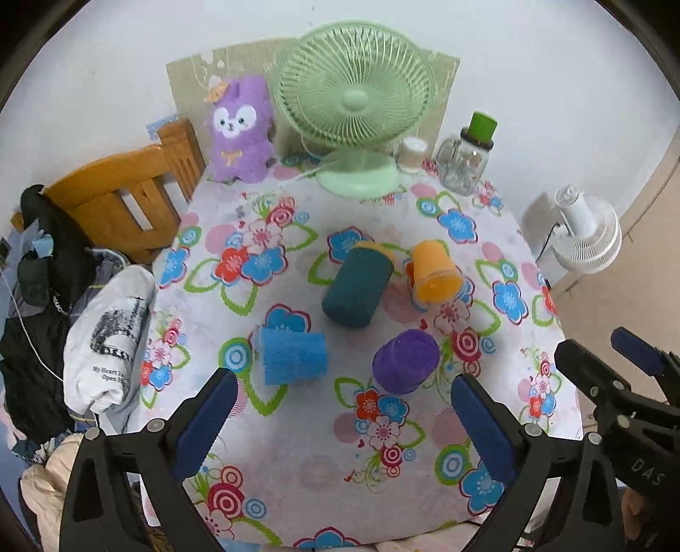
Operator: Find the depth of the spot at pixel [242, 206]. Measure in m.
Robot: about 0.450 m
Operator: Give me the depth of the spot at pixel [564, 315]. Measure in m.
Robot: about 1.081 m
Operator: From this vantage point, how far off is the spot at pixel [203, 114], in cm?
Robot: about 40.5 cm
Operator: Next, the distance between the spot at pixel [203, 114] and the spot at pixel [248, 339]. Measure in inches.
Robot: about 19.4 in
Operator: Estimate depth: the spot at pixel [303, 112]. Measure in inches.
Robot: about 11.5 in
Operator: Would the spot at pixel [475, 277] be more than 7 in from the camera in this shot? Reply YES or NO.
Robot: YES
